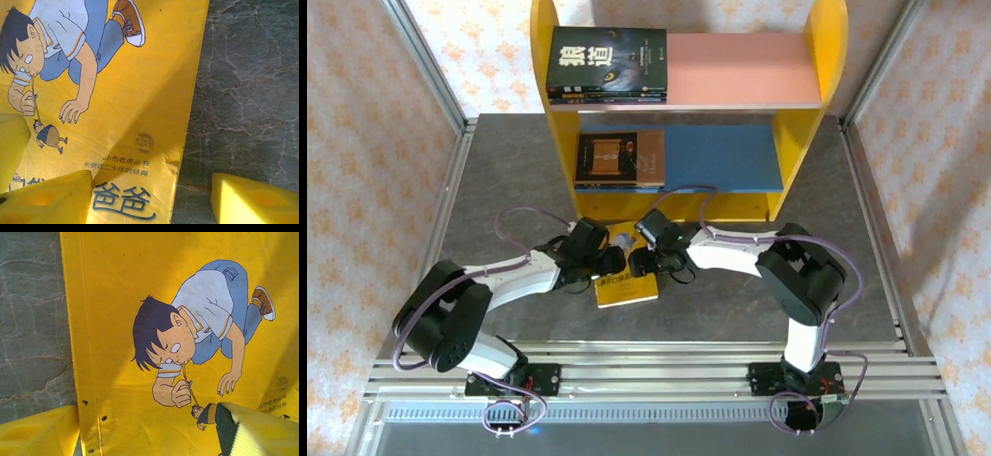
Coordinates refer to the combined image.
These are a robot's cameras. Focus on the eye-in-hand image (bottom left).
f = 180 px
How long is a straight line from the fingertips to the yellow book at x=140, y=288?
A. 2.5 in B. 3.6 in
A
